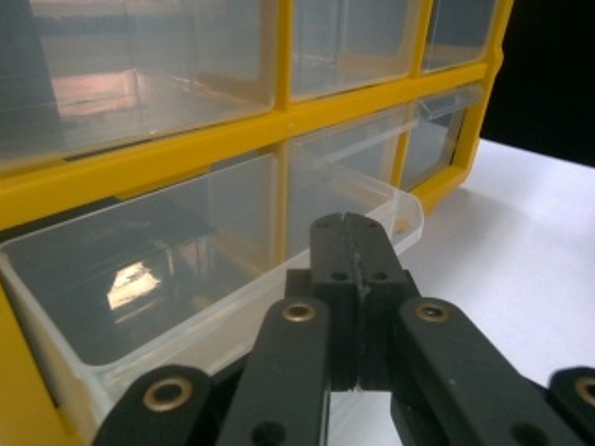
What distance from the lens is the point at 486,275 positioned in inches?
11.02

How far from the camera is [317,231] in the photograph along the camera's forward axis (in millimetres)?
112

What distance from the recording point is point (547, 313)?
25.2 centimetres

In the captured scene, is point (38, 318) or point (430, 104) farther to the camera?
point (430, 104)

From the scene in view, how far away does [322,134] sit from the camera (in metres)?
0.202

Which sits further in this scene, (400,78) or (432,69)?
(432,69)

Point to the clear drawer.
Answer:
(190, 279)

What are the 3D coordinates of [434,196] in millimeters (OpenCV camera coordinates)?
(116, -23, 339)

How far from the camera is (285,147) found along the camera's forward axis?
186 mm

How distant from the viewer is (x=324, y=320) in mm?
71

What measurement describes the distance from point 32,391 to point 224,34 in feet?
0.451

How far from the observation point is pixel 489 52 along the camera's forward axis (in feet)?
1.073

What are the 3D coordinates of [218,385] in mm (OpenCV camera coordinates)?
(-13, 26, 65)

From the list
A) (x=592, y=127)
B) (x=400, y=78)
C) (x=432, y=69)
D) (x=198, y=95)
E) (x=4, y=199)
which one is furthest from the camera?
(x=592, y=127)

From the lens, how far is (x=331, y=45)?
0.194 meters

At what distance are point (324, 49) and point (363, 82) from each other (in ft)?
0.132

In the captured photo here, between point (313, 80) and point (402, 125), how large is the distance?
84 mm

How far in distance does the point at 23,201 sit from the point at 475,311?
0.240 metres
